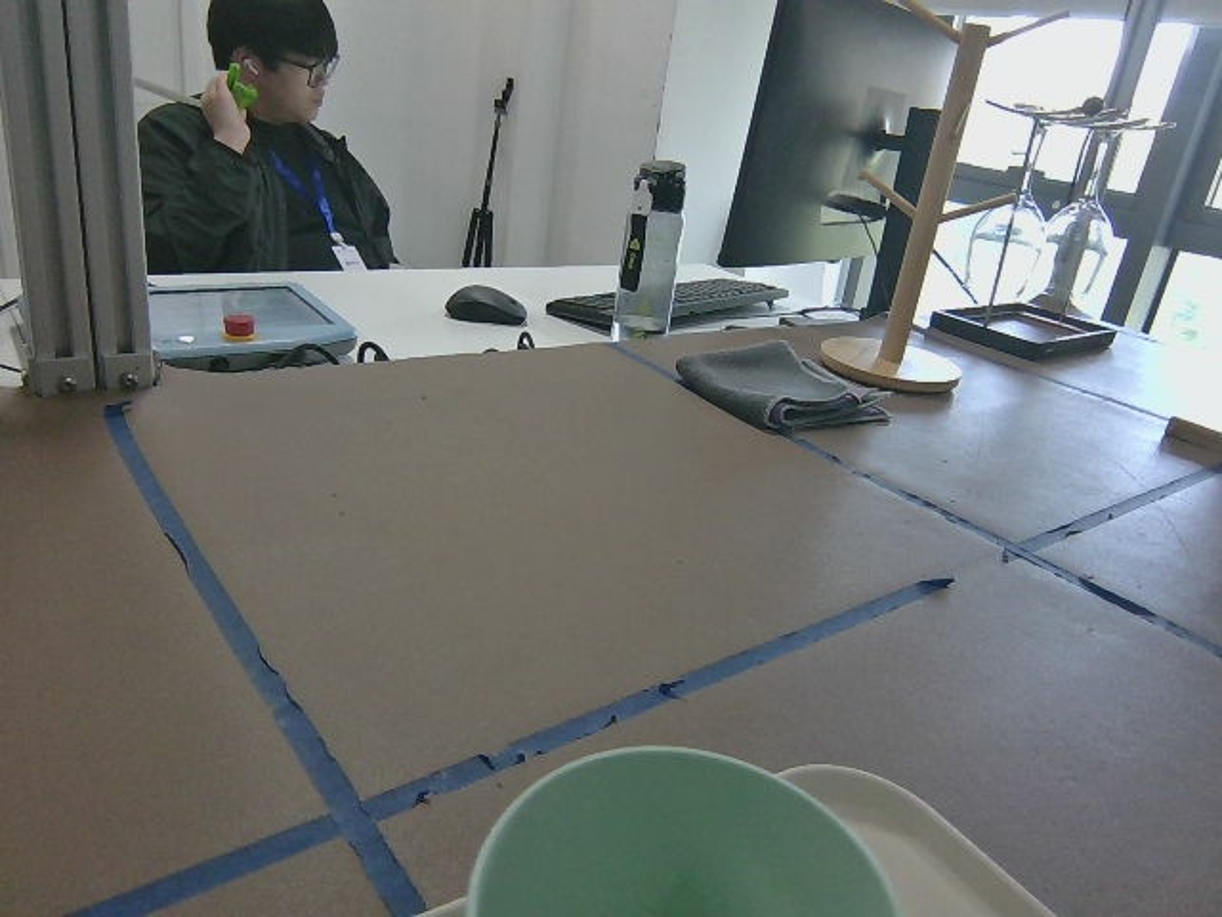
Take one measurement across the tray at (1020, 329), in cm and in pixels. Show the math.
Physical size ≈ 18.0 cm
Opposite edges: (942, 309), (1095, 349)
Apparent size = sqrt((1095 - 942)^2 + (349 - 309)^2) = 158 px
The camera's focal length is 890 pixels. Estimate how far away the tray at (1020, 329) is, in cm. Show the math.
Distance from the camera = focal length * physical size / apparent size = 890 * 18.0 / 158 = 101.4 cm
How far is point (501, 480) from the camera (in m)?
0.506
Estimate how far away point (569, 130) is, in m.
2.529
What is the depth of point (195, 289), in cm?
103.1
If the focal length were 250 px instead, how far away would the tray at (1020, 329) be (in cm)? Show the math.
Distance from the camera = focal length * physical size / apparent size = 250 * 18.0 / 158 = 28.5 cm
